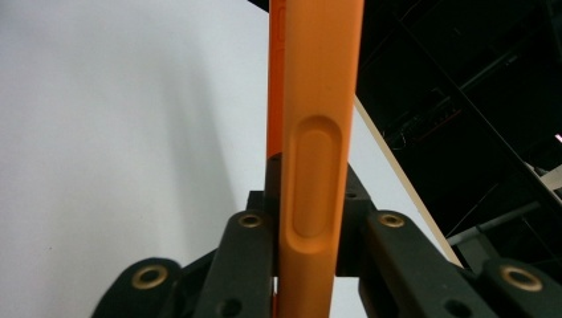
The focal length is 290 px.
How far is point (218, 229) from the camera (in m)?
0.190
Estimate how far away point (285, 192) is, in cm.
6.1
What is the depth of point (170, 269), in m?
0.061
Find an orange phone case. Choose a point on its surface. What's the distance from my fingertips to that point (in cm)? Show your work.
Where the fingertips would meet: pixel (303, 175), depth ≈ 11.2 cm
Orange phone case: pixel (322, 23), depth ≈ 4.8 cm
Ahead = object depth − fingertip depth = 4.8 − 11.2 = -6.4 cm
Right of the fingertips ≈ -0.2 cm
Down from the fingertips ≈ -2.9 cm
Total distance = √(ahead² + right² + down²) = √((-6.4)² + (-0.2)² + (-2.9)²) = 7.0 cm
